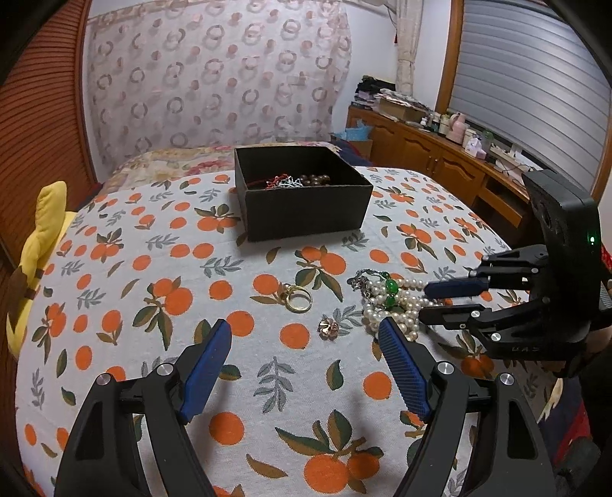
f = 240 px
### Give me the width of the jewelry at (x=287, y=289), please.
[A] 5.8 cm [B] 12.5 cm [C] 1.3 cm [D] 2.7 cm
D

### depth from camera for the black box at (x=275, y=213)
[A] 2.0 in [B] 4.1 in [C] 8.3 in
C

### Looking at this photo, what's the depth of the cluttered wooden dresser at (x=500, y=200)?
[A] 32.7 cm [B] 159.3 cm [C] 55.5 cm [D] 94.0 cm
D

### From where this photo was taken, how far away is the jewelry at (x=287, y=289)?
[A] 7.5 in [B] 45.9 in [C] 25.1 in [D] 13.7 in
A

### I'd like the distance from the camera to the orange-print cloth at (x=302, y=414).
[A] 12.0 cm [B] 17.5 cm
A

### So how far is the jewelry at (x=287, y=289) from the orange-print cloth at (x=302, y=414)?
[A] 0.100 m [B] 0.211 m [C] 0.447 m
A

